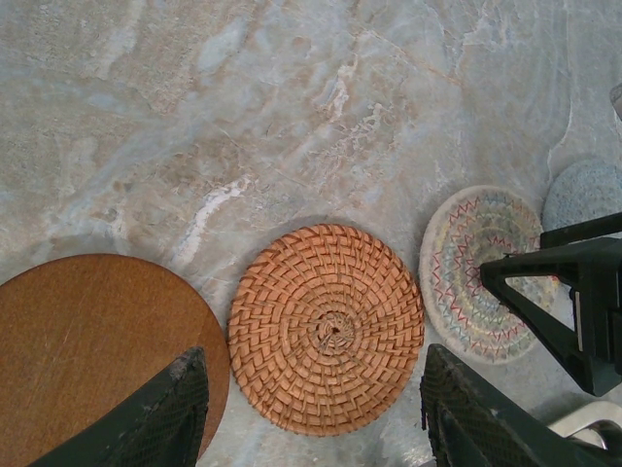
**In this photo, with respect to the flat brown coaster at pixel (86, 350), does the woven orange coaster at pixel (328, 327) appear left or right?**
right

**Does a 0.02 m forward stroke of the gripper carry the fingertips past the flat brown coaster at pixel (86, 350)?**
no

